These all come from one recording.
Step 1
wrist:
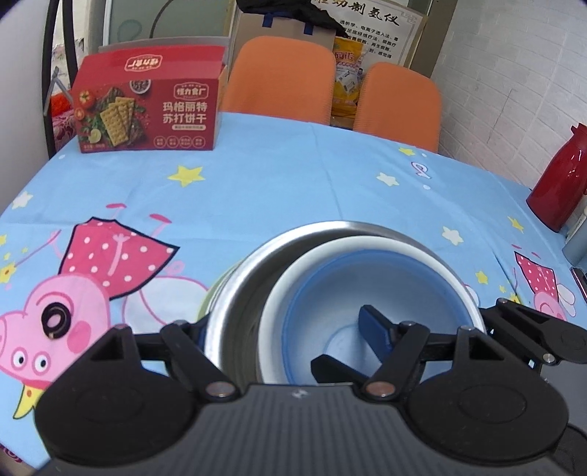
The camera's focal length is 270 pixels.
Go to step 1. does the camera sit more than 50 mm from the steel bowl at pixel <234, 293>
yep
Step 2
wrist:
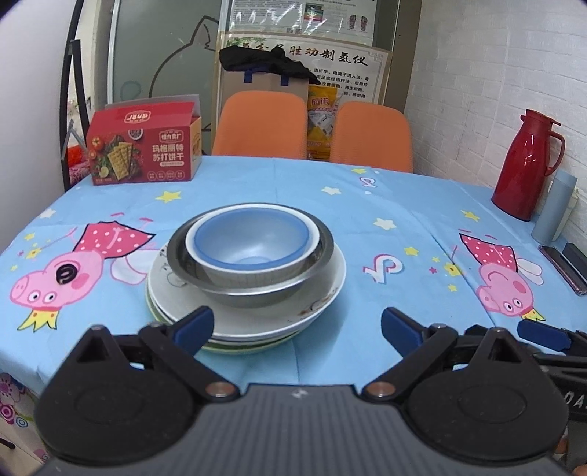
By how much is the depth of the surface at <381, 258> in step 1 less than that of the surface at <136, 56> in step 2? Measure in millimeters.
977 mm
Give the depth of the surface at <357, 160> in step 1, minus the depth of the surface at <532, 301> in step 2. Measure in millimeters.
142 mm
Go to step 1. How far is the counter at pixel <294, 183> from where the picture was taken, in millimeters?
348 mm
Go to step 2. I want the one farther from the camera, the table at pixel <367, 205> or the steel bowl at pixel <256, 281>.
the table
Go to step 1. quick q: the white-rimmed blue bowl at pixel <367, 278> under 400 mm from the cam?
yep
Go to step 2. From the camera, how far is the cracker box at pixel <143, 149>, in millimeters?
432 mm
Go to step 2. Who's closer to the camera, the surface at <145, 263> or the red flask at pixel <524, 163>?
the surface at <145, 263>
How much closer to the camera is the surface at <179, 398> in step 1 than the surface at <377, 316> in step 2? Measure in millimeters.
210 mm
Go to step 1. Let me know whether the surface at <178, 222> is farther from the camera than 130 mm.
yep
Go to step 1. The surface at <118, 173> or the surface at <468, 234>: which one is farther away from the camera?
the surface at <468, 234>
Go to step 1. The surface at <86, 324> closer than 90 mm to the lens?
nope
